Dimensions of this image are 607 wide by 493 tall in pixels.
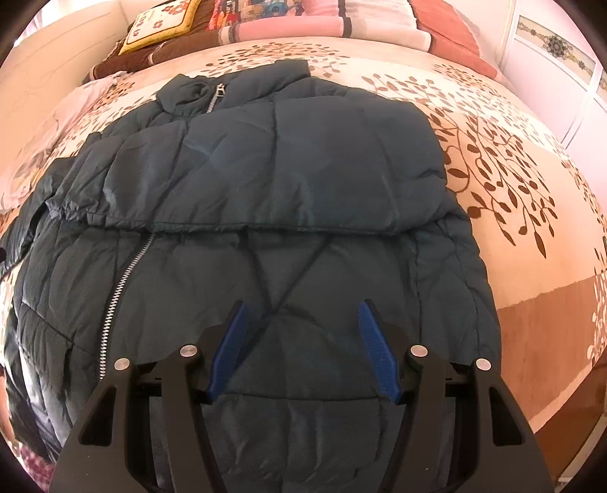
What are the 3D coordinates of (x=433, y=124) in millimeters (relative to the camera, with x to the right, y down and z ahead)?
(191, -180, 265)

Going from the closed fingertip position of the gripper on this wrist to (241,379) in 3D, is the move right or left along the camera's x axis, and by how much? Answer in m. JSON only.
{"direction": "left", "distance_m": 0.032}

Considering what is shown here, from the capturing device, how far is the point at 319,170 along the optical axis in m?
0.16

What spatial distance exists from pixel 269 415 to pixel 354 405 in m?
0.04

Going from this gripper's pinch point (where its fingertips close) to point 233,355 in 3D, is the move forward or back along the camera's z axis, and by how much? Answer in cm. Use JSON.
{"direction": "back", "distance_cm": 4.3}

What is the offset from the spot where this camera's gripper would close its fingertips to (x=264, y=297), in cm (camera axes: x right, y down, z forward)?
(-2.2, -0.8, 0.4)

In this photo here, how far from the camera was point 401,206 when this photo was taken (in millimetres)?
150

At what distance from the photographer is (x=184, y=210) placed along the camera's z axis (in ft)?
0.53

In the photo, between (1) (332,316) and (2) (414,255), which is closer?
(1) (332,316)

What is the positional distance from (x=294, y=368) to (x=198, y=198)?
0.446ft

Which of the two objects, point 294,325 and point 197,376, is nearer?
point 197,376

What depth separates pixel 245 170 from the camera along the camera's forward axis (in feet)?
0.55

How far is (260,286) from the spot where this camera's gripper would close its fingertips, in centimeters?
3.0

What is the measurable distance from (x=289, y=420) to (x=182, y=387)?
6.7 centimetres

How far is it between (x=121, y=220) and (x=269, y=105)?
0.19 metres

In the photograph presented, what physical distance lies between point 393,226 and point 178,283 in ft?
0.48

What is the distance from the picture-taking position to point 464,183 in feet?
0.69

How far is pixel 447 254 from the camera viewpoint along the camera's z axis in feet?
0.49

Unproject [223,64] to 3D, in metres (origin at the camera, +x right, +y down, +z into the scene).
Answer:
(-0.188, -0.447, 0.415)

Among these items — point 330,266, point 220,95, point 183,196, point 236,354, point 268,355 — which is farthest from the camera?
point 220,95

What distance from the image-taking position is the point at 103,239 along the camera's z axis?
15.8 cm

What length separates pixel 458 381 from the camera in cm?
5.9

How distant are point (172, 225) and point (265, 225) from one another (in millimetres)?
77

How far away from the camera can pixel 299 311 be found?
5.09 inches

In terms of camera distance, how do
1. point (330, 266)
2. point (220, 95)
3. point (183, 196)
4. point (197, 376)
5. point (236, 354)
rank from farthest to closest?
1. point (220, 95)
2. point (183, 196)
3. point (330, 266)
4. point (236, 354)
5. point (197, 376)

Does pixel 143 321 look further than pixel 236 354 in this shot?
Yes

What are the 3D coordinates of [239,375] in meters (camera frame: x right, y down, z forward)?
(-0.032, 0.066, 0.107)
